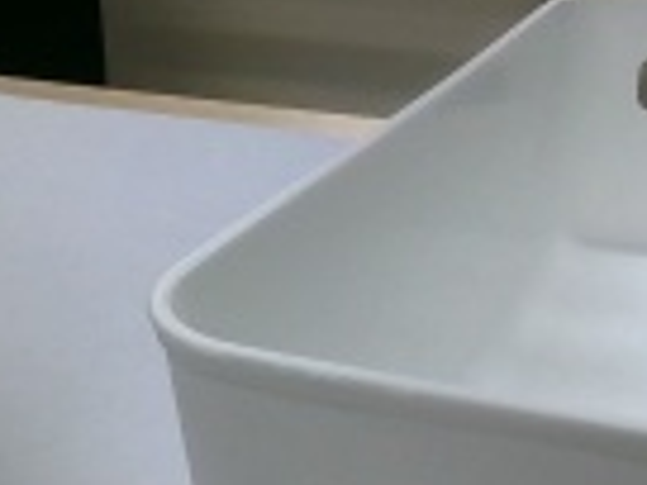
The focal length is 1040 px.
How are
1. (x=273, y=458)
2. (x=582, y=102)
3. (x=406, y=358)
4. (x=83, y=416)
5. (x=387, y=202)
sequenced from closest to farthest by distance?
1. (x=273, y=458)
2. (x=387, y=202)
3. (x=406, y=358)
4. (x=83, y=416)
5. (x=582, y=102)

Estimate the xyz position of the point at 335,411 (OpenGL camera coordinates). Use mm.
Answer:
(2, -22, -135)

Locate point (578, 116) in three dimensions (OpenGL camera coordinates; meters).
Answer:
(0.093, 0.045, -0.374)

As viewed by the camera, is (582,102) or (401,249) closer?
(401,249)

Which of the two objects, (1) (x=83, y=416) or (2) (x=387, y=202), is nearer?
(2) (x=387, y=202)

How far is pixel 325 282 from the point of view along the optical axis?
0.208 m

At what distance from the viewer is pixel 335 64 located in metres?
1.737

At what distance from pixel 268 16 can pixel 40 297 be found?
4.702 feet

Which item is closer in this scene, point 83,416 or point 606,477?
point 606,477

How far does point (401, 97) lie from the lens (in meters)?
1.703

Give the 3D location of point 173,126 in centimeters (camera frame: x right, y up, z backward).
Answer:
(-7.9, 6.2, -56.5)

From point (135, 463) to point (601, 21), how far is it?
0.220 m

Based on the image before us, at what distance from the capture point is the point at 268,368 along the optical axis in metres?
0.136

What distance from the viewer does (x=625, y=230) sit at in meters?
0.387

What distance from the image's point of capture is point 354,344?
226mm

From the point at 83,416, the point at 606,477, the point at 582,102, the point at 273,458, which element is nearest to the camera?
the point at 606,477

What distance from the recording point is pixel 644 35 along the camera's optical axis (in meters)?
0.367

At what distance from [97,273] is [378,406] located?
0.281 meters

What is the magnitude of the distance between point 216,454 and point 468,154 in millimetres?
151

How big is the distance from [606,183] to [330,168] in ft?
0.694

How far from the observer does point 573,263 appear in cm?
37.9

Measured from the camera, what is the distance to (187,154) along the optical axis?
0.521m

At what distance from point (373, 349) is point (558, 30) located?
16.3 centimetres
